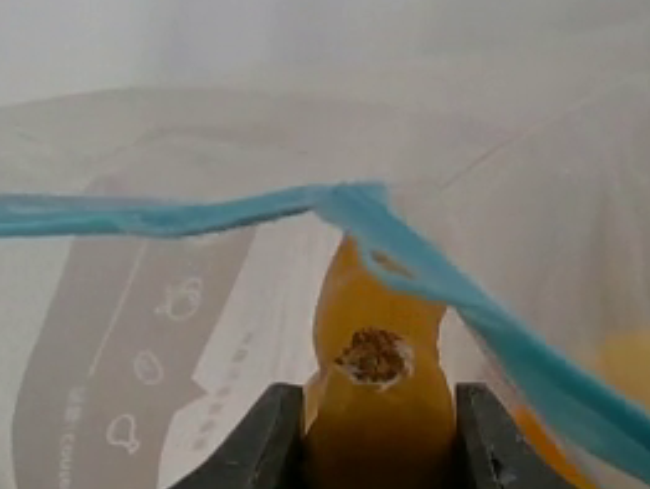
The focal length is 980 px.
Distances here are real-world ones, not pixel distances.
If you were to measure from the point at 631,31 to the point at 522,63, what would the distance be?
2.7cm

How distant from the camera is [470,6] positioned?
23.8cm

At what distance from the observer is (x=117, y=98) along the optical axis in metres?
0.292

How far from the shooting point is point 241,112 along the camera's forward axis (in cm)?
27.2

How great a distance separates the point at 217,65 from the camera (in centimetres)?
27.5

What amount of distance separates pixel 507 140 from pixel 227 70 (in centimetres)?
8.4

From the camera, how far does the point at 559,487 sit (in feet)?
0.327

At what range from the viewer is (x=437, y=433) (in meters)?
0.117

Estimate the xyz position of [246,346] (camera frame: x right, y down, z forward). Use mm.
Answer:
(-21, 29, 275)

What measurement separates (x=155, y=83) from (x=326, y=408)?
0.608ft

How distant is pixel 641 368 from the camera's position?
8.50 inches

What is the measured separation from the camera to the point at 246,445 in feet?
0.379

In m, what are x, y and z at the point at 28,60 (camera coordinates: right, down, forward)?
(-0.091, -0.056, 0.309)

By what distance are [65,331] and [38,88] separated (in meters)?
0.075

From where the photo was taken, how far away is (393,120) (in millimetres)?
248

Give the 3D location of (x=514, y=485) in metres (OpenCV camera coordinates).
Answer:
(0.020, 0.025, 0.100)

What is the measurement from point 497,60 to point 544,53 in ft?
0.039
